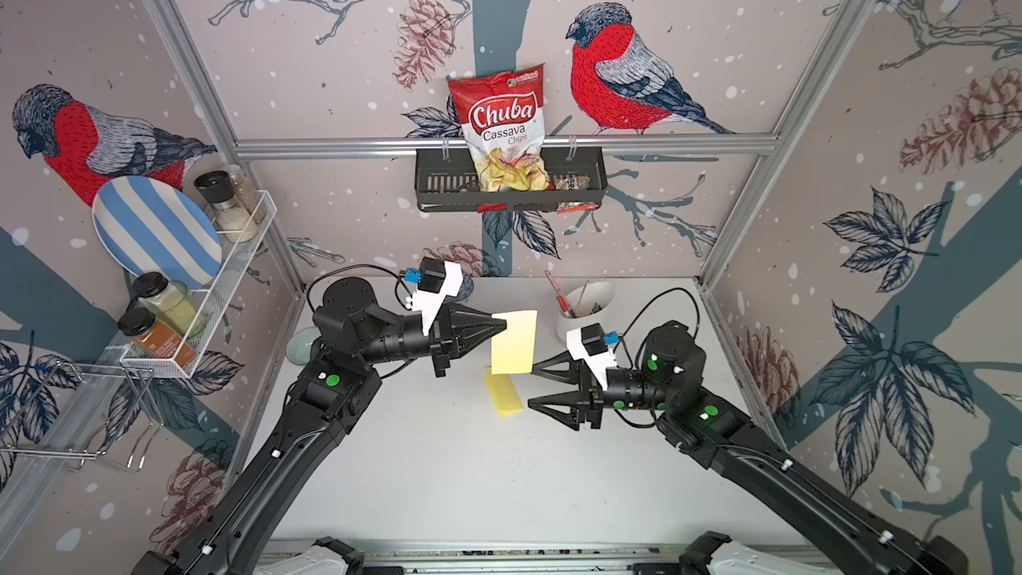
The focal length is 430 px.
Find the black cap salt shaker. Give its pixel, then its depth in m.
(237, 227), 0.847 m
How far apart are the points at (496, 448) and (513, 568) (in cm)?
23.1
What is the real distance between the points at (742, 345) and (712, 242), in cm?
29.7
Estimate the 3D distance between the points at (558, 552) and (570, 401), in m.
0.41
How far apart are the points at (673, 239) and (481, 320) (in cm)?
87.4
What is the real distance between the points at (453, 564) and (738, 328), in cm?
91.9
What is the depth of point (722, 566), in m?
0.62
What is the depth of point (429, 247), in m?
1.21
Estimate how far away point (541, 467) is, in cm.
90.1
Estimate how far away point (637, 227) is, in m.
1.19
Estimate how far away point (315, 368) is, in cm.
51.5
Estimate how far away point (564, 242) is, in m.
1.21
